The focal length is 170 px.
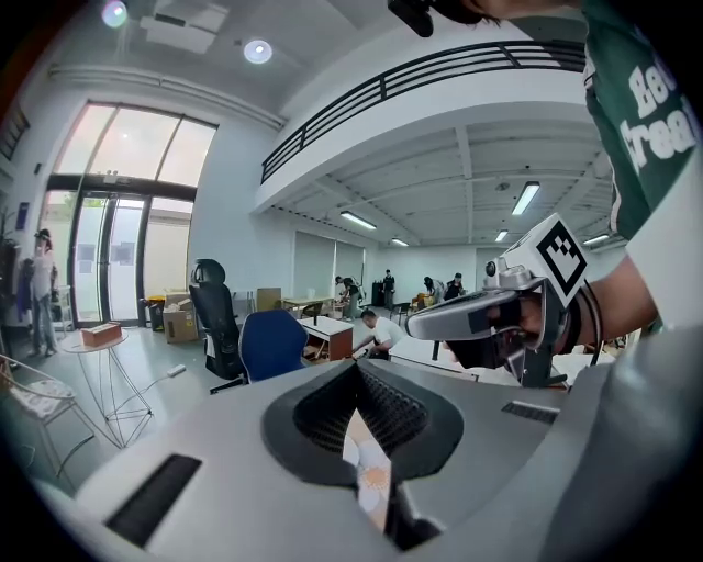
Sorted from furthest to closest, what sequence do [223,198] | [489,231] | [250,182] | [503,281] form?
[489,231]
[250,182]
[223,198]
[503,281]

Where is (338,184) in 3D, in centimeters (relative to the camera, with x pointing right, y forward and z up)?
(-24.4, 247.7, 155.8)

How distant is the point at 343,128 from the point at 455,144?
1.292m

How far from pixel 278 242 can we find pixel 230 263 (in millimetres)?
1242

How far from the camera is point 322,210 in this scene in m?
3.775

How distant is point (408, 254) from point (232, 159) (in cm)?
582.9

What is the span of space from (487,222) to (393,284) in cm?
355.1

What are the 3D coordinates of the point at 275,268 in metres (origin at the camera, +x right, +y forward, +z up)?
(-1.866, 3.710, 0.283)

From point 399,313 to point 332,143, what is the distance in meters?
4.019

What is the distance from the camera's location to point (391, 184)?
8.232 ft

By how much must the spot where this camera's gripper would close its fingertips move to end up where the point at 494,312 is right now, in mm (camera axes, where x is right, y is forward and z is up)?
(111, 4, 26)

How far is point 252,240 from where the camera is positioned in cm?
322.8

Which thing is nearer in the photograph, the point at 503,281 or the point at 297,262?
the point at 503,281

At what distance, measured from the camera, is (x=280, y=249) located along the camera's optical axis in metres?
3.810

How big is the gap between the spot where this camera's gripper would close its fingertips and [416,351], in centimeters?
131.8

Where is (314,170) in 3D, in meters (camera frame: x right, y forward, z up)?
(-0.484, 1.806, 1.361)

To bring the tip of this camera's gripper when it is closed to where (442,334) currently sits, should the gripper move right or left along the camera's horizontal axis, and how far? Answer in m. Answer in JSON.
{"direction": "right", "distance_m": 0.072}

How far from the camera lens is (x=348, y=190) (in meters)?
2.684

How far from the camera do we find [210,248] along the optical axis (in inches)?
100.91

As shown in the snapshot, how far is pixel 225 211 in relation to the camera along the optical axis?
8.886 feet

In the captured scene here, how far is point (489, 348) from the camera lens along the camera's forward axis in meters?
0.138

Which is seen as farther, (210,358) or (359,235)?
(359,235)

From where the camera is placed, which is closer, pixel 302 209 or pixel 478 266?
pixel 302 209

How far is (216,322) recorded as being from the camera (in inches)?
37.46

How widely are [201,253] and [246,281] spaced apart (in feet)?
3.522

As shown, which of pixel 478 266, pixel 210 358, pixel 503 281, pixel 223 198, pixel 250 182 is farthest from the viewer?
pixel 478 266

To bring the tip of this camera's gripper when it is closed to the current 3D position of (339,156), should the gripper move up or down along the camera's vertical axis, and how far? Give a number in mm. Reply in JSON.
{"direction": "up", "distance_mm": 1400}
